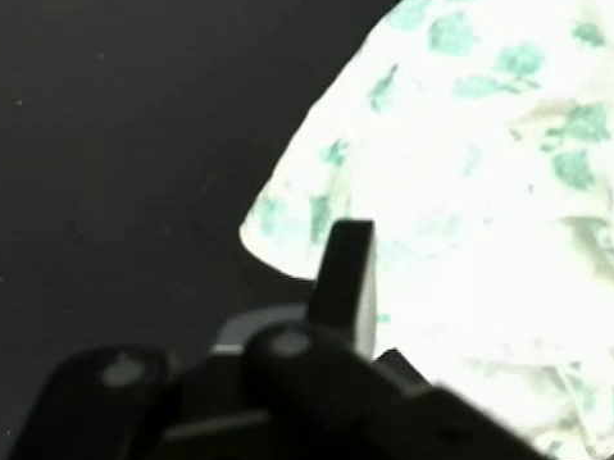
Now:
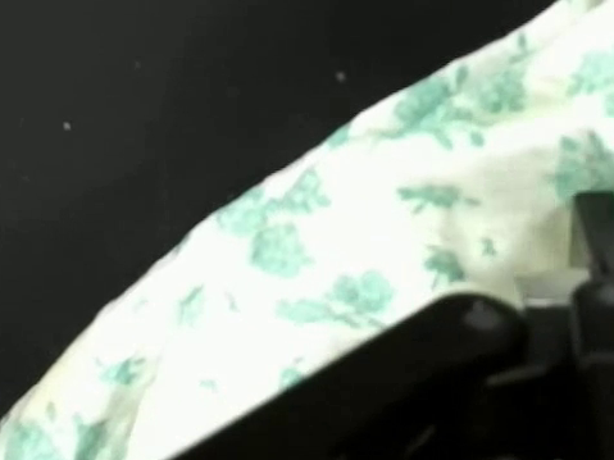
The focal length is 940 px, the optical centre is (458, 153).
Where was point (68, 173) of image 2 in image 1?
[267, 4]
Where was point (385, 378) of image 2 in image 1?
on the gripper
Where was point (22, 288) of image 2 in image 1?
[247, 105]
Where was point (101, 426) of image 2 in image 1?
[325, 200]
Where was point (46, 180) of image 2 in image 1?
[252, 12]
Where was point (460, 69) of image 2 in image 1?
out of view
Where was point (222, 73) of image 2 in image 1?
out of view
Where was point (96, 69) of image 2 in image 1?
out of view
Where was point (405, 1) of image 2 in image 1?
out of view
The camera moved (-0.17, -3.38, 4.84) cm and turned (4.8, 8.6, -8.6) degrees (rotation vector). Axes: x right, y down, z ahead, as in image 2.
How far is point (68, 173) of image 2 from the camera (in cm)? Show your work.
Same point in image 1: (267, 4)
Lens distortion: small
With the camera's turn undone = (267, 4) rotated by (-4.8, -8.6, 8.6) degrees = (138, 41)
Disparity in y = 41 - 173 = -132 px
Pixels from centre = 41 - 153 = -112 px
Depth = (focal length * move down - pixels from centre * move ahead) / disparity = (940 * (-3.38) - (-112) * 4.84) / (-132) = (-3177.2 - (-542.08)) / (-132) = -2635.12 / (-132) = 20.0 cm
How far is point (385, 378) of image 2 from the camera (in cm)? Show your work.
Same point in image 1: it moves with the camera, so can't triangulate
Estimated depth: about 10.7 cm
